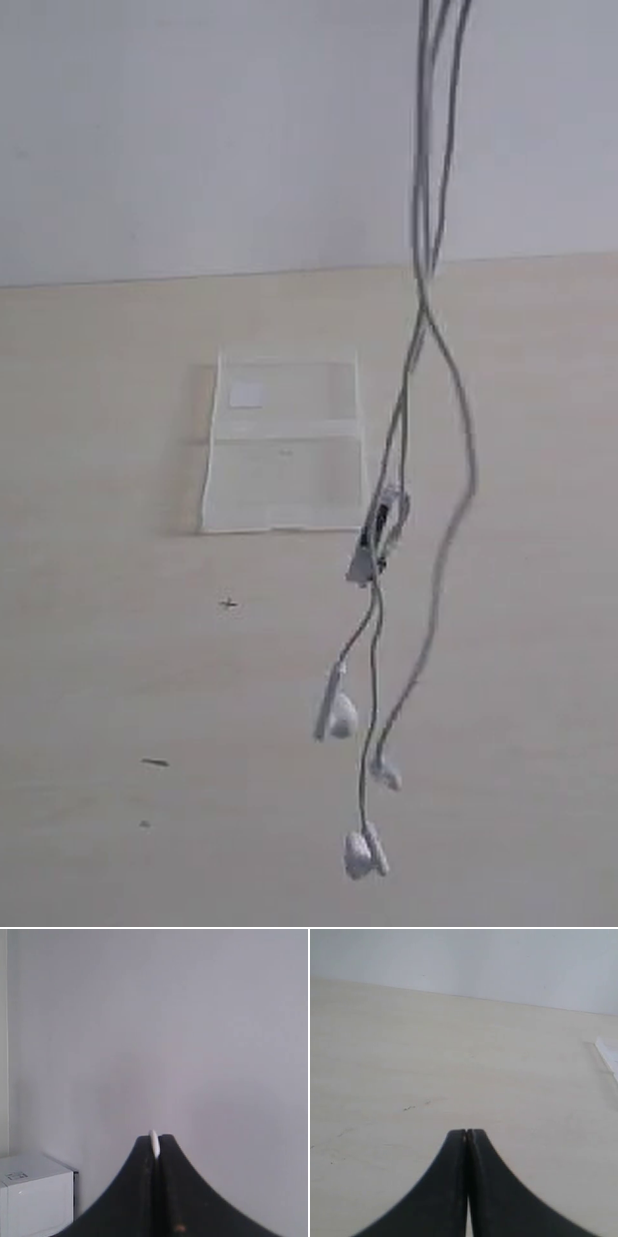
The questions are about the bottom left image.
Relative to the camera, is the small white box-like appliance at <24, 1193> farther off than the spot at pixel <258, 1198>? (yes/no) yes
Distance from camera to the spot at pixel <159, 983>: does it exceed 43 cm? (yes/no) yes
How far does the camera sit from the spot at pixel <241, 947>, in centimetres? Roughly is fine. The depth is 74 cm.
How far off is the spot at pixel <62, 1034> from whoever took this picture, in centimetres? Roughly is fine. Maybe 148 cm.
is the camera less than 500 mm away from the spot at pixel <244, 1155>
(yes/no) no
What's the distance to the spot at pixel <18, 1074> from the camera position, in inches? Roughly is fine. That's 76 in.
